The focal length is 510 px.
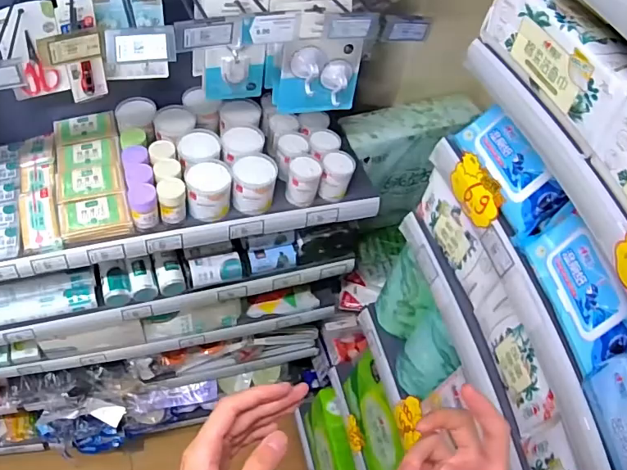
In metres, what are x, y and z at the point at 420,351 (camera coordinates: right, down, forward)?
(0.213, 0.218, 0.951)

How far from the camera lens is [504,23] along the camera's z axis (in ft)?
1.745

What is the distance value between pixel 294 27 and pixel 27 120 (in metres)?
0.552

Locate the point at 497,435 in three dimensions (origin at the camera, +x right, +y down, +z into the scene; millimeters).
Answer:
(137, 136, 324)

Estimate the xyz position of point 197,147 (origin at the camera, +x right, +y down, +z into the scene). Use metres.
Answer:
(-0.198, -0.154, 0.861)

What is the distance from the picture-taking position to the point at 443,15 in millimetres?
935

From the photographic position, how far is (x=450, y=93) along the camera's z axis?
1.128 metres

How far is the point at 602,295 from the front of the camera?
0.509 meters

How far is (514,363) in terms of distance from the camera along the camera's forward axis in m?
0.654

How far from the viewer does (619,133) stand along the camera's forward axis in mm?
419

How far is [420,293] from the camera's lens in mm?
950

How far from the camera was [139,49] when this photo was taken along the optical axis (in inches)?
21.13

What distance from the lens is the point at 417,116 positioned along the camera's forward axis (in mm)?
1076
